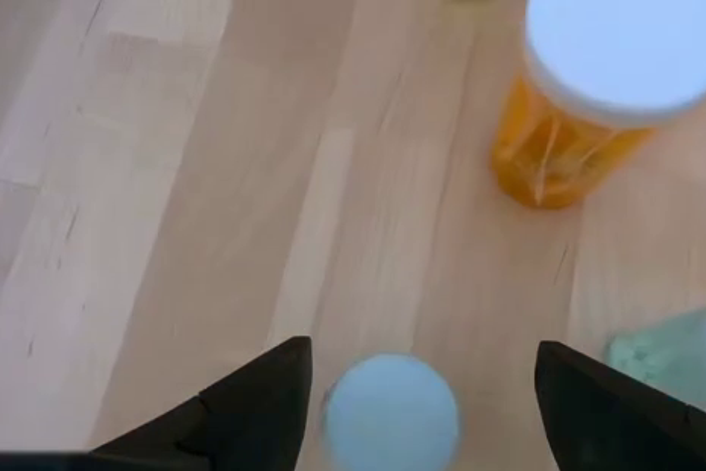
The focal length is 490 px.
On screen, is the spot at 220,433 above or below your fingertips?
below

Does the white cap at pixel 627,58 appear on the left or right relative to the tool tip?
right

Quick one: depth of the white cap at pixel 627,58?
roughly 4.1 inches

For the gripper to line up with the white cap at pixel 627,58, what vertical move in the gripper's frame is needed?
up 2.5 inches

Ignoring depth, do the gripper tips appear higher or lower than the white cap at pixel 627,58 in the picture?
lower

